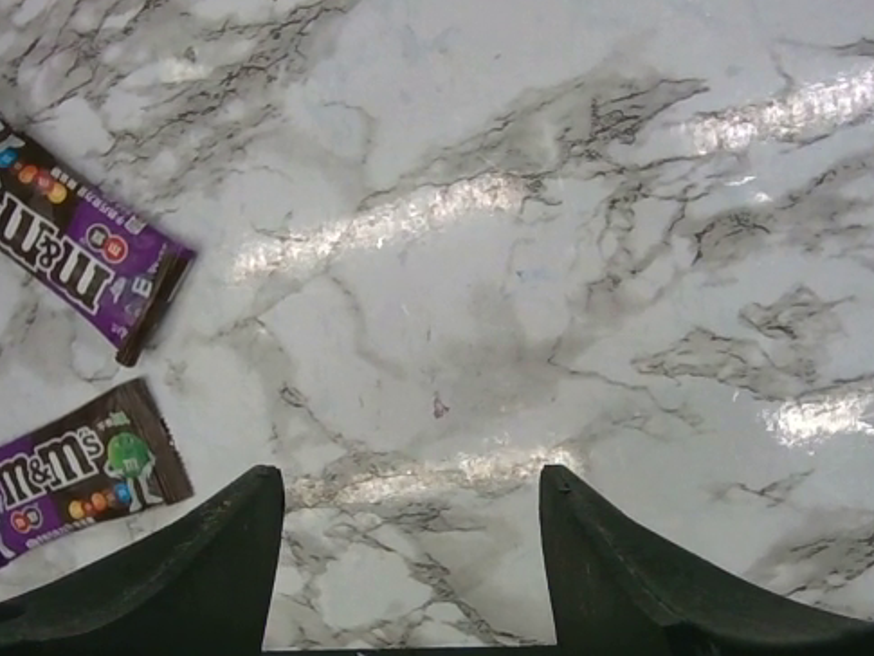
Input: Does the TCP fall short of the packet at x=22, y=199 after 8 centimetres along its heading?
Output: yes
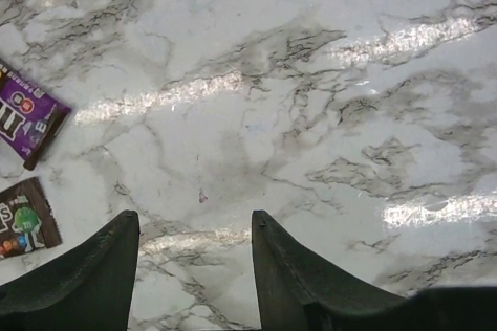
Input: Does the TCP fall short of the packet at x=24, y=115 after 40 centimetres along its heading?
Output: no
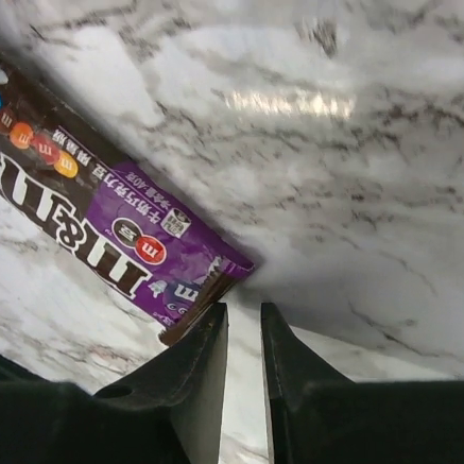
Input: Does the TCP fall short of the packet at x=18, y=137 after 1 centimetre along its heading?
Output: yes
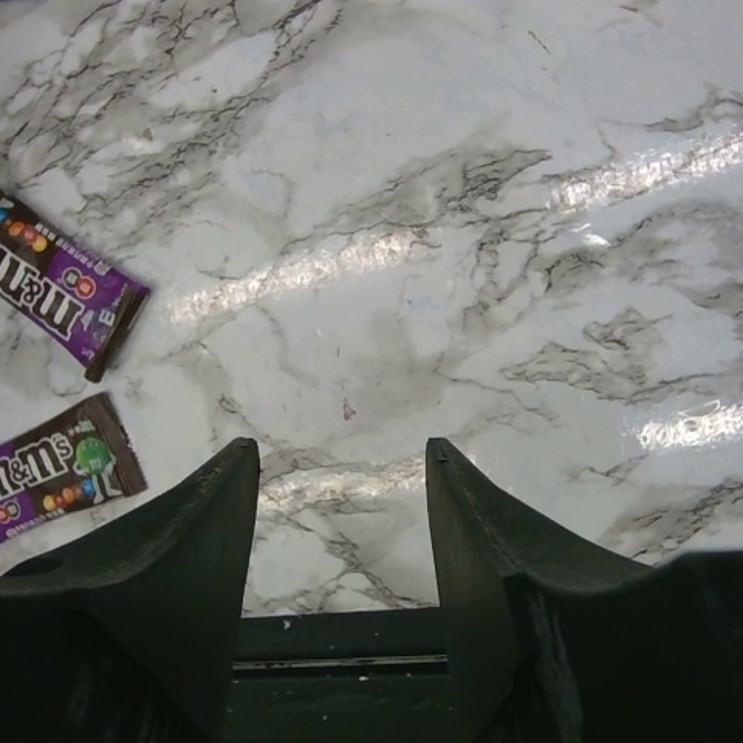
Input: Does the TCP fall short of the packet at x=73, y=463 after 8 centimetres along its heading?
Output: yes
